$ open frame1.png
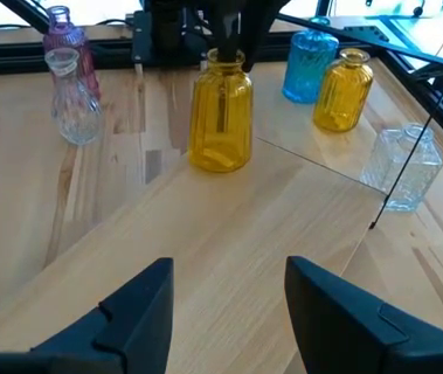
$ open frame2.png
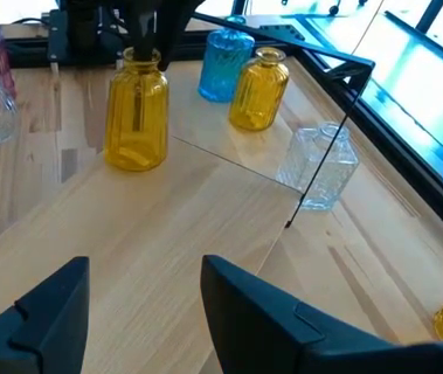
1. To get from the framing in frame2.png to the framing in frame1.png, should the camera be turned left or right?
left
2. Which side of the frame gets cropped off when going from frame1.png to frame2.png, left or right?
left
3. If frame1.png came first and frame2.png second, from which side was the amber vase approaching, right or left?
right
